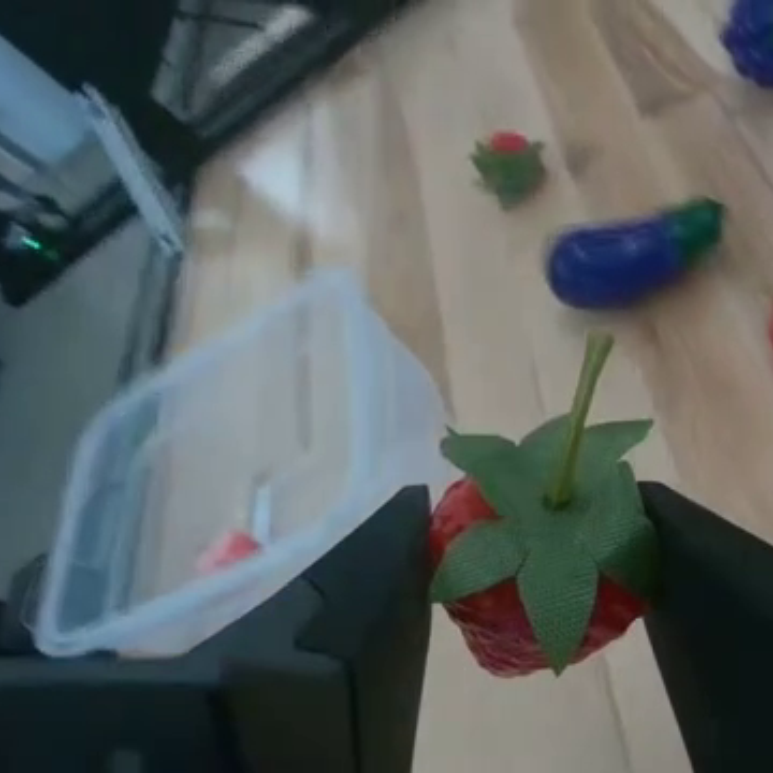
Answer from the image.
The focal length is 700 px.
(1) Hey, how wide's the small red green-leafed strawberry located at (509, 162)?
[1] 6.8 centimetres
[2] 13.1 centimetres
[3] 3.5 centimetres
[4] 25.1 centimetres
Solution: [3]
